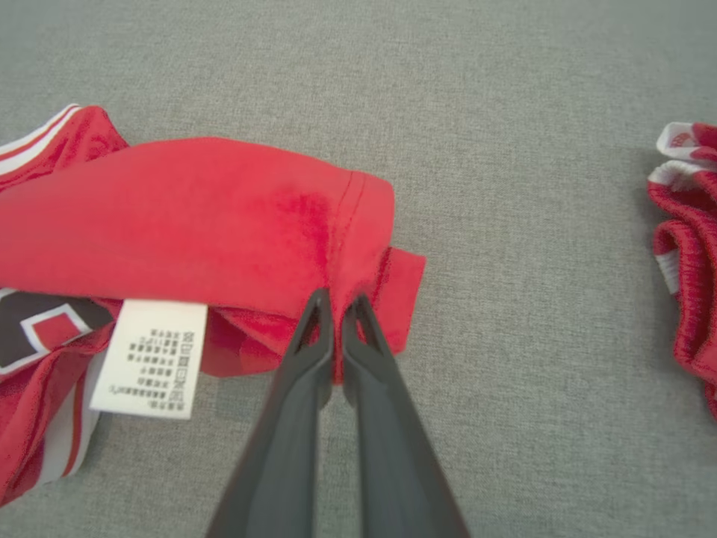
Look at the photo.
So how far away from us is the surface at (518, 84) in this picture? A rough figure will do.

Around 23 centimetres.

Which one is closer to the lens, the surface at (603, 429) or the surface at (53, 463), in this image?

The surface at (53, 463).

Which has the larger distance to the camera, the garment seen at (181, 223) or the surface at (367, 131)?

The surface at (367, 131).

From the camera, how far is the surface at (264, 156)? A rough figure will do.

Around 14 centimetres.

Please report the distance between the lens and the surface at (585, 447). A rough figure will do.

Around 17 centimetres.

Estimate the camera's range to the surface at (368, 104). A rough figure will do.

Around 22 centimetres.

